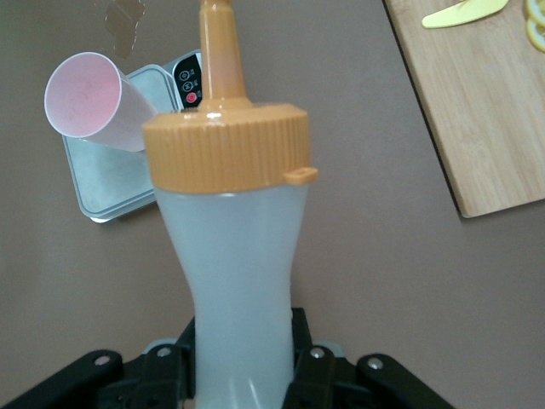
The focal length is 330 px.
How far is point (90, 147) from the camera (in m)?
0.370
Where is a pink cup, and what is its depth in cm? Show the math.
Pixel: (94, 104)
Opposite edges: (91, 141), (110, 61)
Span in pixels = √((110 - 91)² + (141 - 61)²) = 82 px
Real span ≈ 7.0 cm
Depth = focal length · real span / span in pixels = 330 · 7.0 / 82 = 28.2 cm
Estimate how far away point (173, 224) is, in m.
0.098
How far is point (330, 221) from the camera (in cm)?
34.4
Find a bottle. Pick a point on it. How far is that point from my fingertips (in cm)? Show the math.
Where the fingertips would meet: pixel (252, 326), depth ≈ 16.4 cm
Bottle: pixel (232, 170), depth ≈ 8.5 cm
Ahead = object depth - fingertip depth = 8.5 - 16.4 = -7.9 cm
Right of the fingertips ≈ 0.0 cm
Down from the fingertips ≈ -6.9 cm
Distance = √(ahead² + right² + down²) = √((-7.9)² + 0.0² + (-6.9)²) = 10.5 cm
